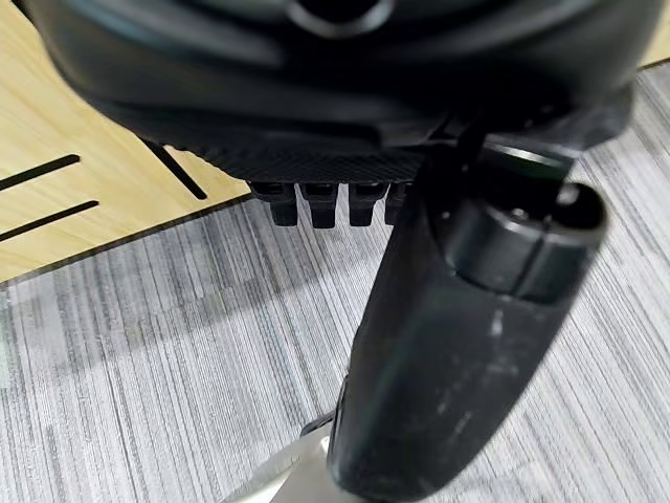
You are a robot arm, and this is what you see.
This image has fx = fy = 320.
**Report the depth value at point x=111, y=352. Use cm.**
~58 centimeters

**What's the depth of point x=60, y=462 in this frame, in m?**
~0.53 meters

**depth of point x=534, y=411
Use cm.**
~56 centimeters

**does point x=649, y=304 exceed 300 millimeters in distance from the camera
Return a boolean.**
true

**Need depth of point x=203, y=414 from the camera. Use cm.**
~56 centimeters

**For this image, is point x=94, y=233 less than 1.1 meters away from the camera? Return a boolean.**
true

